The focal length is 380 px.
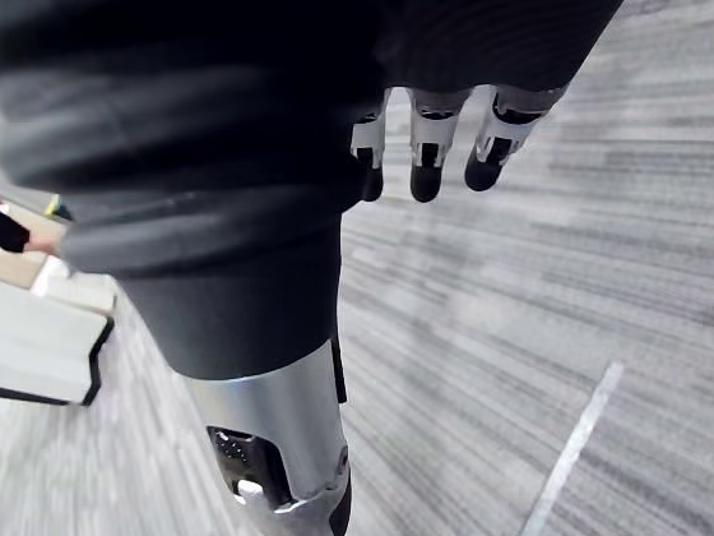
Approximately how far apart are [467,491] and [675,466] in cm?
25.5

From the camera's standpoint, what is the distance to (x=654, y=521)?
1.286 feet

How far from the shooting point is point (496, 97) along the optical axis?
0.12 m

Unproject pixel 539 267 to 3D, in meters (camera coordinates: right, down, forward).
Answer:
(0.288, -0.001, 0.603)

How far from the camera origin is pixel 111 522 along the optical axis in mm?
1303

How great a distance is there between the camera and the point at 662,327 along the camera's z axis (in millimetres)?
460

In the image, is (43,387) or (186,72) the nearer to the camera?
(186,72)

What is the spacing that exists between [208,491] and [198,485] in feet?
0.22

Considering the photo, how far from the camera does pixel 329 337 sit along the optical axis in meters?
0.07

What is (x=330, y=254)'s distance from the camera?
0.06 metres

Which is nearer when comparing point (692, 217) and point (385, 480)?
point (692, 217)

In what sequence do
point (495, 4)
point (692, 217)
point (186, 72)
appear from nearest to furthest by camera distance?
1. point (186, 72)
2. point (495, 4)
3. point (692, 217)

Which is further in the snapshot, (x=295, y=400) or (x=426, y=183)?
(x=426, y=183)

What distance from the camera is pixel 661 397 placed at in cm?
43.3

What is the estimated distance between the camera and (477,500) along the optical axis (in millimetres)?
525

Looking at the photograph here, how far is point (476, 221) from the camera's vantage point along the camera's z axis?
0.73 m

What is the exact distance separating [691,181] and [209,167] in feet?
2.14

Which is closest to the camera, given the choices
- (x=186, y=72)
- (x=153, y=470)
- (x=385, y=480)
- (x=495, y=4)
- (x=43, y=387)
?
(x=186, y=72)

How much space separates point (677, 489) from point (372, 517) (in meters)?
0.43

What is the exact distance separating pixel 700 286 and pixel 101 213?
595 mm

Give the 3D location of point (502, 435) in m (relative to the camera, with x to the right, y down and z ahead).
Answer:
(0.207, 0.237, 0.536)

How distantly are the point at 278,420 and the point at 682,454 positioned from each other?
20.63 inches

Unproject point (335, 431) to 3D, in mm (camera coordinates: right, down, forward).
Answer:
(-4, 32, 74)
